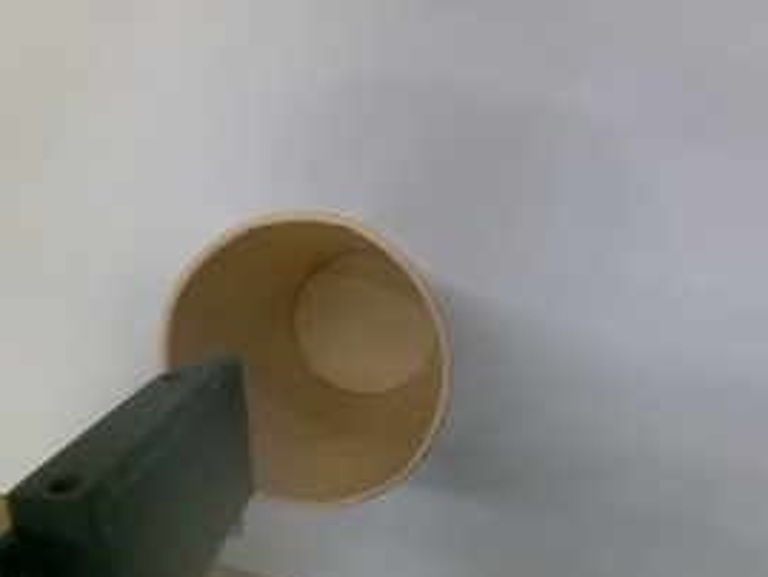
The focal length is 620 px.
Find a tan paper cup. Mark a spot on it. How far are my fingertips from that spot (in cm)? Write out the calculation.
Where the fingertips would meet: at (513, 378), depth ≈ 11.2 cm
Tan paper cup: at (304, 295), depth ≈ 22.6 cm
Ahead = object depth - fingertip depth = 22.6 - 11.2 = 11.4 cm
Right of the fingertips ≈ -6.7 cm
Down from the fingertips ≈ -2.3 cm
Total distance = sqrt(ahead^2 + right^2 + down^2) = sqrt(11.4^2 + (-6.7)^2 + (-2.3)^2) = 13.4 cm
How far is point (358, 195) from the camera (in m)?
0.223
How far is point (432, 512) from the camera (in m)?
0.241
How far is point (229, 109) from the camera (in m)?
0.220
